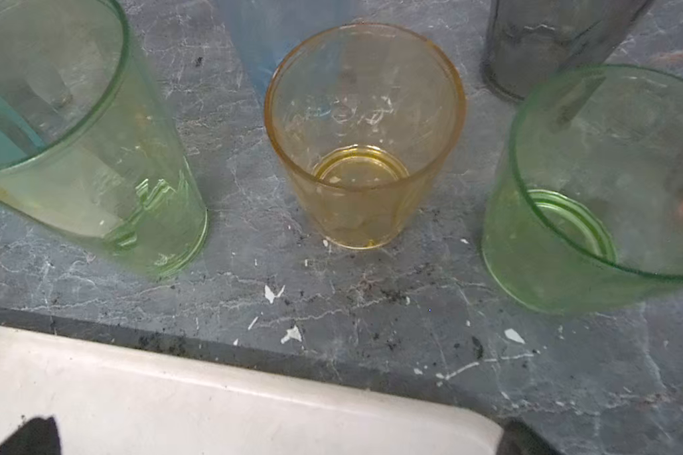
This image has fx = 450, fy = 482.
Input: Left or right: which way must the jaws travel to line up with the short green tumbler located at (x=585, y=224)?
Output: right
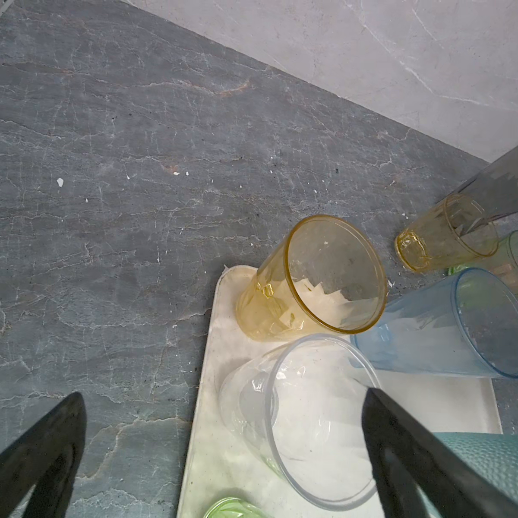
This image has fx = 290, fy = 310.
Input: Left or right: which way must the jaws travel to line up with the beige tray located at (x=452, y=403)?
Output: right
